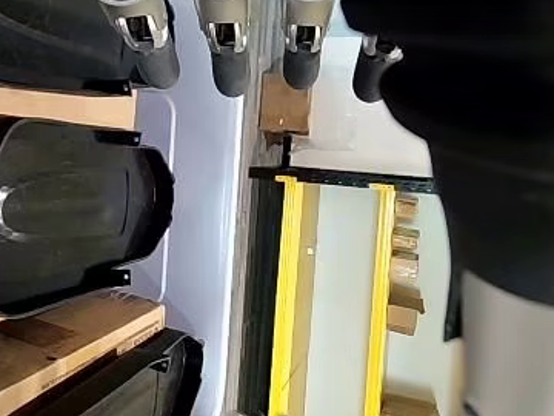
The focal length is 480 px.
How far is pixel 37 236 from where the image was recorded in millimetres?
361

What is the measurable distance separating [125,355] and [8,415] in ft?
0.390

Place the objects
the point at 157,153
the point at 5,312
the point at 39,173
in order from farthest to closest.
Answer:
the point at 157,153 → the point at 39,173 → the point at 5,312

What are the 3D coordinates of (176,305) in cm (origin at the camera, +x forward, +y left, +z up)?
(55.4, 11.7, -11.2)

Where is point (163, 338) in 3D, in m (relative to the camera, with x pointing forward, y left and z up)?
(0.482, 0.114, -0.130)

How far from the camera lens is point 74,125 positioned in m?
0.386

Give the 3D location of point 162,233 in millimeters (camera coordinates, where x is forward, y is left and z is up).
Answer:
(527, 127, -28)

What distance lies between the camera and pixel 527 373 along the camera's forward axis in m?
0.065

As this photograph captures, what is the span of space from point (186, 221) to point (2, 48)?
0.296 meters

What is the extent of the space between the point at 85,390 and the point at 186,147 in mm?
289

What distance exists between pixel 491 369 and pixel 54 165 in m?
0.367

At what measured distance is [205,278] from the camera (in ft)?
1.833

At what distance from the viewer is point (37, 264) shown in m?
0.363

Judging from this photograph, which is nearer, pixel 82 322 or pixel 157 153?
pixel 82 322

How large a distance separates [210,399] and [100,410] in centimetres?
19.9

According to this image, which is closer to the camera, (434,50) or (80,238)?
(434,50)

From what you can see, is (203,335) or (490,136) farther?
(203,335)

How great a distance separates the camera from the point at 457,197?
2.53 inches

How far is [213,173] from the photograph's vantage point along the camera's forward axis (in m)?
0.562

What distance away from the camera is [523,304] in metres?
0.063

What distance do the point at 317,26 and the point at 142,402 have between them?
398mm

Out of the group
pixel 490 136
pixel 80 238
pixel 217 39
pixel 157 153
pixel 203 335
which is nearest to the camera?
pixel 490 136

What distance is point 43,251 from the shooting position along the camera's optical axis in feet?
1.208
